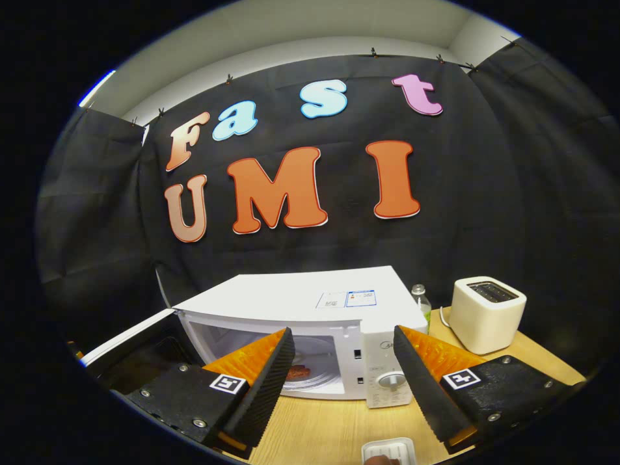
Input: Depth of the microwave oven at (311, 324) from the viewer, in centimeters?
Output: 25.2cm
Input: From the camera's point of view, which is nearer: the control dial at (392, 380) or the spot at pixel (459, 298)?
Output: the control dial at (392, 380)
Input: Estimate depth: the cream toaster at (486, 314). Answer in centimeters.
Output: 27.2cm
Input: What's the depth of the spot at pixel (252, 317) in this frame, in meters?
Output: 0.280m
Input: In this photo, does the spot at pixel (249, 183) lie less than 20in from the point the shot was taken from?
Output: nope
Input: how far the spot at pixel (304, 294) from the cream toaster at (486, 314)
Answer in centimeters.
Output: 37.8cm
